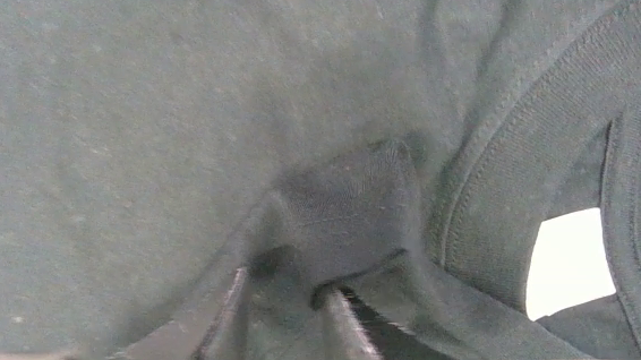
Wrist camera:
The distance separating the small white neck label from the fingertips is 3.8 inches.
